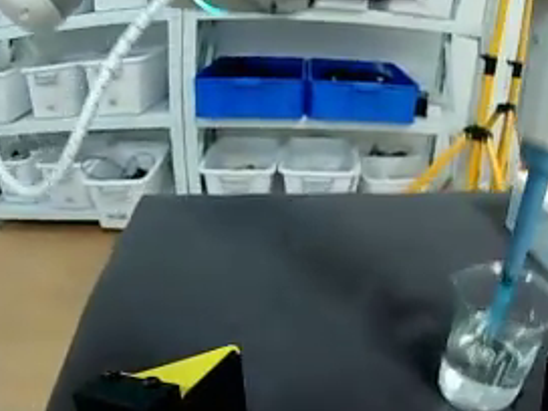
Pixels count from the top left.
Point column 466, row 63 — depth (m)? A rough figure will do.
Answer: Around 1.9 m.
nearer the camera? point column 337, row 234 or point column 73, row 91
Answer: Point column 337, row 234.
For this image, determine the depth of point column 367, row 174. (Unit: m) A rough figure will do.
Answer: Around 1.9 m.
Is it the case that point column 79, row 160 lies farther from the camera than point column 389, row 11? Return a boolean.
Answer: True
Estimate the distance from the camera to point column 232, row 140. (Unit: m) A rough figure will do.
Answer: Around 2.0 m.
